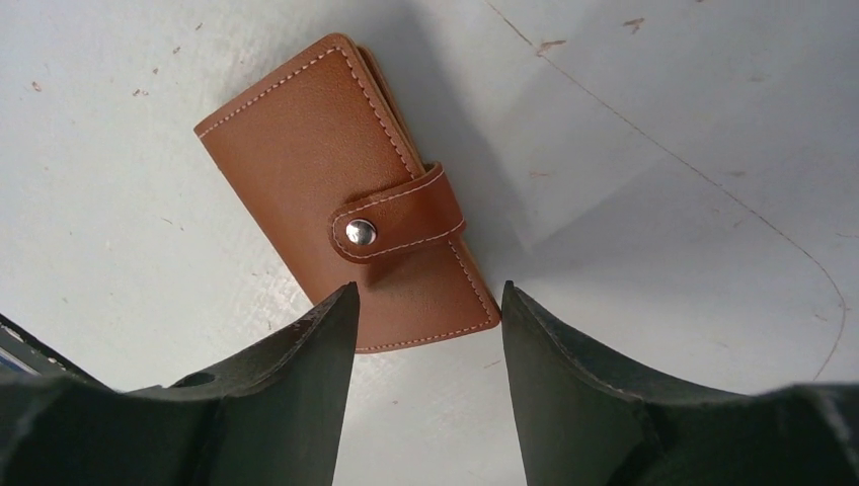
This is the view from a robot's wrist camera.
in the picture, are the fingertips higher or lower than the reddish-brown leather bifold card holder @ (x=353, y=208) Lower
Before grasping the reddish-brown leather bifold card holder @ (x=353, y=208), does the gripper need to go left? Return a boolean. True
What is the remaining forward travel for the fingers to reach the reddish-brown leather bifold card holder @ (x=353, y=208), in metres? 0.013
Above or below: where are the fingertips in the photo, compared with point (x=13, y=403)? Above
